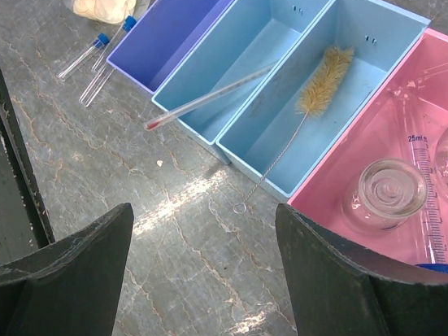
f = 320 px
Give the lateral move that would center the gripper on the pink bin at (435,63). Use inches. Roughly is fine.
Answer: My estimate is 7 in to the right.
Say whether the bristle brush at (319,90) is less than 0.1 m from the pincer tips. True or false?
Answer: False.
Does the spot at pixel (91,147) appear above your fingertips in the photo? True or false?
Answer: True.
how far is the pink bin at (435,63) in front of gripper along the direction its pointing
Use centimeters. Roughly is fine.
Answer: Approximately 14 cm.
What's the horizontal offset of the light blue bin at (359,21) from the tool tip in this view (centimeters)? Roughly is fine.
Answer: Roughly 13 cm to the right.
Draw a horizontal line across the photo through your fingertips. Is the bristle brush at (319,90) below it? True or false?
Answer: False.
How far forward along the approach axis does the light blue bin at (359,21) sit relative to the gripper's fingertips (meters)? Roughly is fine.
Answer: 0.19 m or so.
